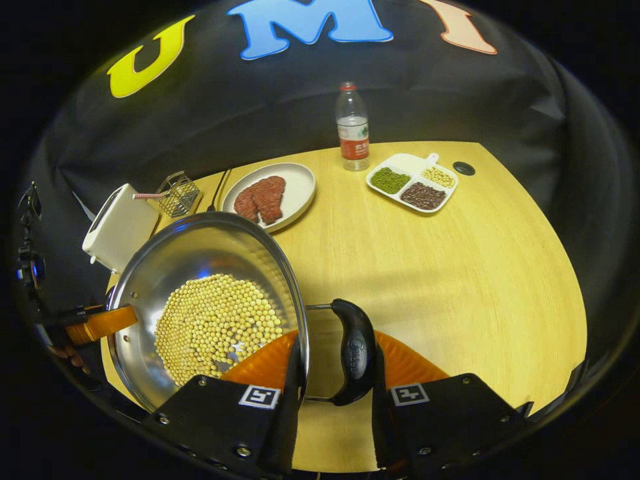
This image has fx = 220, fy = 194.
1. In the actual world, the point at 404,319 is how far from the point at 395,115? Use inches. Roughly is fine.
20
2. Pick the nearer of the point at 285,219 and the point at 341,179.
point at 285,219
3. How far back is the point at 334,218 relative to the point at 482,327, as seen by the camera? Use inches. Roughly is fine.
7
